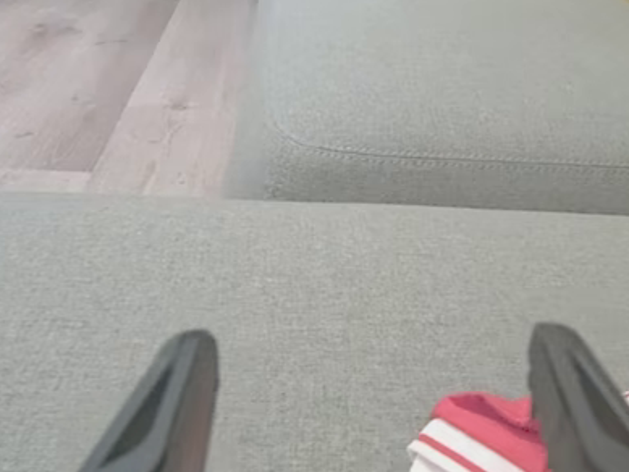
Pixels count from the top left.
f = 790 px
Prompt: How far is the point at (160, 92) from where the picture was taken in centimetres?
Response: ~167.6 cm

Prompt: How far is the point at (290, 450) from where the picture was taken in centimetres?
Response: ~28.0 cm

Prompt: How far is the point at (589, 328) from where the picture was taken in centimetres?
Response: ~34.9 cm

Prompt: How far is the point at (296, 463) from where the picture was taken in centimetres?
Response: ~27.4 cm

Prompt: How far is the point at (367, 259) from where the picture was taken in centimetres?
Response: ~40.8 cm

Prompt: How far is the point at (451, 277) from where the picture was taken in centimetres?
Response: ~39.0 cm

